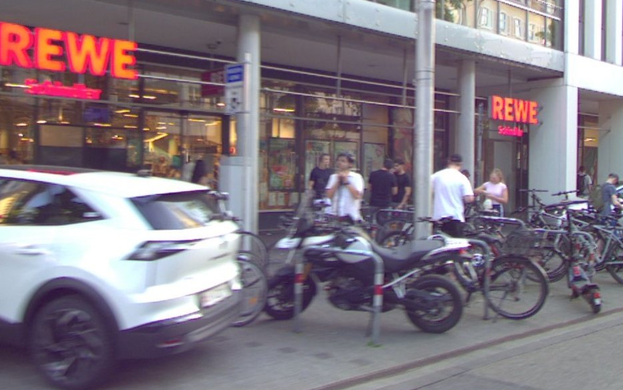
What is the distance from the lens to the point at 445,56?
15.6 metres

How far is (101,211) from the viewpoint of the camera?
16.5 feet

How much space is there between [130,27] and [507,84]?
1123cm

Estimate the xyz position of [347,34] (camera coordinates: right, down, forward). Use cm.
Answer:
(69, -309, 1327)

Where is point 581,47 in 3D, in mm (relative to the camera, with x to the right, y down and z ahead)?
(7111, -3766, 17852)

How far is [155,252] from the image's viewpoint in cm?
482

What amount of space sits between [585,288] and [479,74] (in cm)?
995

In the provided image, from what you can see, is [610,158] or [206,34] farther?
[610,158]

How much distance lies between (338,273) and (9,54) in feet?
17.2

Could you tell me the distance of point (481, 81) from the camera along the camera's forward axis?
748 inches

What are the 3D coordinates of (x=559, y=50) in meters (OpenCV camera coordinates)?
(6.35, -3.60, 17.31)

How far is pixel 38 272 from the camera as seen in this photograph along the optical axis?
4.92 metres

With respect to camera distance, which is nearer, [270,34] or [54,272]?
[54,272]

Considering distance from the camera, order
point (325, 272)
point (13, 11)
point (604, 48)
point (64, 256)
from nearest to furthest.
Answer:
point (64, 256) → point (325, 272) → point (13, 11) → point (604, 48)

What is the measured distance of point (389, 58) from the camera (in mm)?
15177

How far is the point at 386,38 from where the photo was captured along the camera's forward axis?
13375 mm

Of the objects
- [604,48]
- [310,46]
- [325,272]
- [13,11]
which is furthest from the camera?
[604,48]

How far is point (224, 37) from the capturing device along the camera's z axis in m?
12.8

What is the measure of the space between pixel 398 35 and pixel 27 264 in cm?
974

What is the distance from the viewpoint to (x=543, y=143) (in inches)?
714

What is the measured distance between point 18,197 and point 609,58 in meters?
18.3

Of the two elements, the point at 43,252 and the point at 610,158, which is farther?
the point at 610,158

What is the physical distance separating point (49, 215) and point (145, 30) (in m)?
7.87
